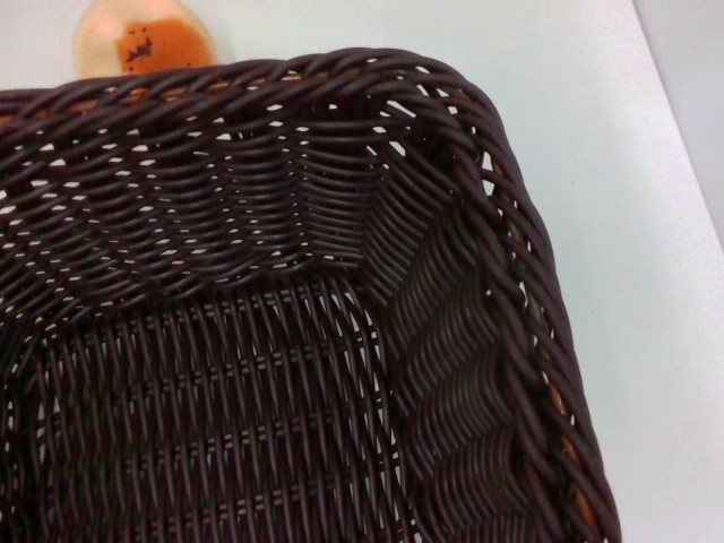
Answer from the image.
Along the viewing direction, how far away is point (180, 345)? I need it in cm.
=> approximately 36.1cm
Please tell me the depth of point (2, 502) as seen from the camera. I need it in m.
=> approximately 0.323m
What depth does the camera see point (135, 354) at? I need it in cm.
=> approximately 35.7cm
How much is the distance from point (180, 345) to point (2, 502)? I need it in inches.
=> approximately 4.2in
